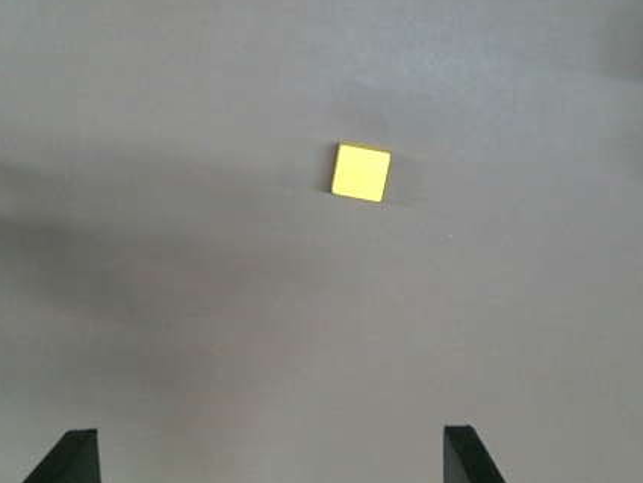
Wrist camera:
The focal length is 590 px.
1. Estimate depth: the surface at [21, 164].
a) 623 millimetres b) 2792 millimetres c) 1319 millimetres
a
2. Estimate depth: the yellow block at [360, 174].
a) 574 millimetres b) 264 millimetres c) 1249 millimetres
a
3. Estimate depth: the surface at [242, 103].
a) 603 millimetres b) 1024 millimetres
a
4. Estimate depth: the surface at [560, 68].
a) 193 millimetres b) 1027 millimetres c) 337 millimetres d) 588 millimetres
d
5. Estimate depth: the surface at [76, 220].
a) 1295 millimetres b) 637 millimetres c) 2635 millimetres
b
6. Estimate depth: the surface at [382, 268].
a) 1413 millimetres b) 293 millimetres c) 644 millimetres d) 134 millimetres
c
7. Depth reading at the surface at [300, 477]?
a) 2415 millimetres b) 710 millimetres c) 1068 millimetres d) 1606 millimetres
b
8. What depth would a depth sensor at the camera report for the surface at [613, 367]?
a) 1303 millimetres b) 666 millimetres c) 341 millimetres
b
